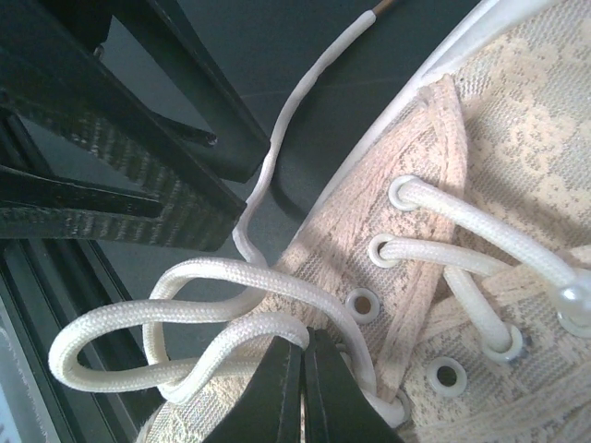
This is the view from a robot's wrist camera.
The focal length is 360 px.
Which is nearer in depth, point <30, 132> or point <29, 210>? Point <29, 210>.
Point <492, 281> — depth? 7.8 cm.
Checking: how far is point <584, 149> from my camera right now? 8.4 cm.
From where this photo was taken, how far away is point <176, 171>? 7.1 cm.
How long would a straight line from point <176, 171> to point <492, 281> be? 7.1 cm.
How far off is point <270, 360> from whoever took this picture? 7.3 cm.
